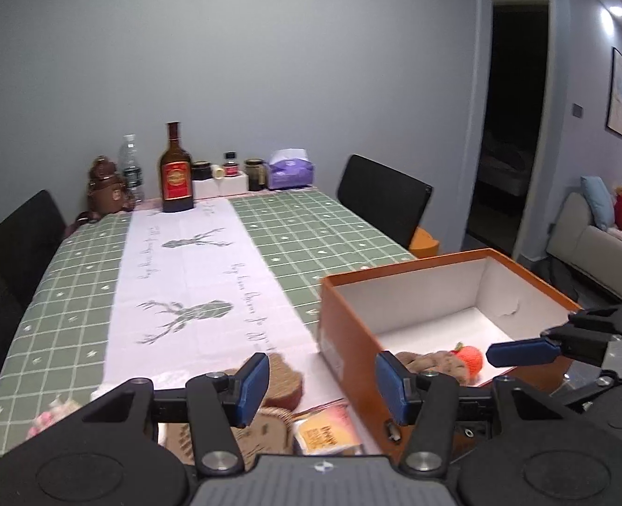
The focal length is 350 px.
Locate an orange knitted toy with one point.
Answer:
(468, 356)

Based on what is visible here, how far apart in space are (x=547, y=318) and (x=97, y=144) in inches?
47.13

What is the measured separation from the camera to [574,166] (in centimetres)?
201.8

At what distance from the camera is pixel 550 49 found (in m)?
1.675

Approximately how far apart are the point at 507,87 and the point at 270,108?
2140 millimetres

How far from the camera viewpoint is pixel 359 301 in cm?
43.7

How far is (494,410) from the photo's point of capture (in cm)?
7.8

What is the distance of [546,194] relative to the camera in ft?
6.775

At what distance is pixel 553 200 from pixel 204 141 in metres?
2.363

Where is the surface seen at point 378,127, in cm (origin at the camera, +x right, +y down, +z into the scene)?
(25.7, -48.9, 126.9)

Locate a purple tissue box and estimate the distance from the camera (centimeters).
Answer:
(291,170), 111.9 centimeters

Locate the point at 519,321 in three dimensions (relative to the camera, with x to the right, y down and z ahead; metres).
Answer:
(0.318, 0.100, 0.456)

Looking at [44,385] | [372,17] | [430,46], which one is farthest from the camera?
[430,46]

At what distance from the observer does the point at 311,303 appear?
557 mm

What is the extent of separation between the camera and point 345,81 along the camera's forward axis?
1142 millimetres

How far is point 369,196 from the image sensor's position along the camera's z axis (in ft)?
3.199

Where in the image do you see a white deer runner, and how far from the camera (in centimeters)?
(191, 282), 60.1 centimeters

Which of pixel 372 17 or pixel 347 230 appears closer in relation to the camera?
pixel 347 230

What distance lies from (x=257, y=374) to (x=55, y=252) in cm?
86.2

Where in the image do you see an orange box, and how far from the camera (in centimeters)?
(349, 333), 34.9 centimeters

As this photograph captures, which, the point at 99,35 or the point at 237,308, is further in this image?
the point at 99,35
